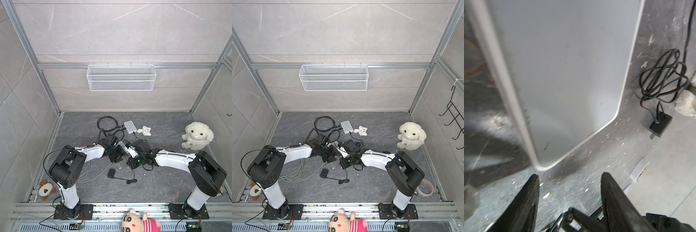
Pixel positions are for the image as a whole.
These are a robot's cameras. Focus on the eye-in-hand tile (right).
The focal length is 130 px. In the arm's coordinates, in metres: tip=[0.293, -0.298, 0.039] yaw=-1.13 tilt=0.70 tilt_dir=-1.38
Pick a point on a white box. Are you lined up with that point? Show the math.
White box: pixel (566, 75)
Where the gripper would land if lowered vertically: (548, 156)
Gap right in the image ≈ 0.001 m
Gap up in the image ≈ 0.075 m
Image right, in the arm's axes = (cos(yaw), sin(yaw)) = (cos(-1.13), sin(-1.13)) = (0.427, -0.904)
Image up, in the arm's axes = (-sin(yaw), cos(yaw)) = (0.904, 0.427)
Move = gap right × image right + gap up × image up = 0.001 × (0.427, -0.904) + 0.075 × (0.904, 0.427) = (0.068, 0.031) m
New position = tip + move = (0.293, -0.298) + (0.068, 0.031) = (0.361, -0.267) m
Length of the move = √(0.068² + 0.031²) = 0.075 m
Lined up (within 0.02 m)? 0.075 ≥ 0.02, so no
